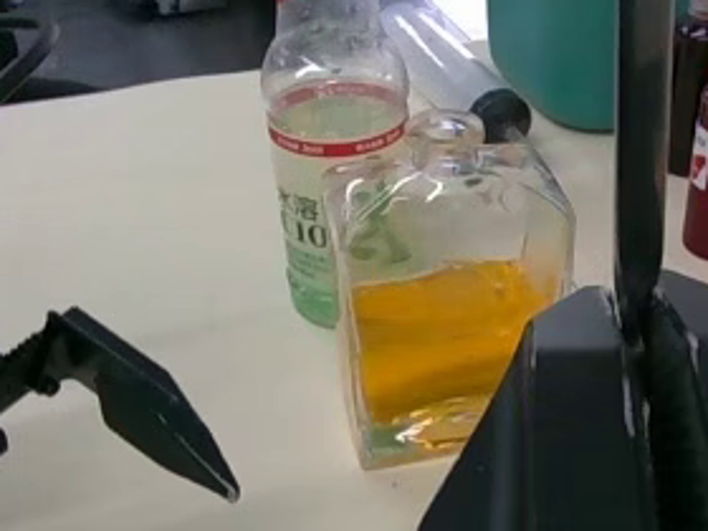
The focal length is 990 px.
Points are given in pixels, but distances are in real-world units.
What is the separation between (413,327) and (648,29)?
30.3 cm

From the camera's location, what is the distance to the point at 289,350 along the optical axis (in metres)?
0.484

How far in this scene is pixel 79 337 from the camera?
0.296 m

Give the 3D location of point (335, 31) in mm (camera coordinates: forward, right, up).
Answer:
(423, -7, 99)

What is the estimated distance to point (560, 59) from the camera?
0.605 metres

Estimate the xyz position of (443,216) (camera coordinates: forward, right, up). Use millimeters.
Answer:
(365, 33, 18)

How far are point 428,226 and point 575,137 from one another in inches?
12.04

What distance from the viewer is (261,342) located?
19.31 inches

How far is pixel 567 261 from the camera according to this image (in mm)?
384

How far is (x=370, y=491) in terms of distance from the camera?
0.410 meters

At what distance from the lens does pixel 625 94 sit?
85mm

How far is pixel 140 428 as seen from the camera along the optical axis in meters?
0.295

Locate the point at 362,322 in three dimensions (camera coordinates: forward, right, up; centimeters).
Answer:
(38.0, 0.4, -2.1)

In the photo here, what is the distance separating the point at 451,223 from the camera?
0.366 metres
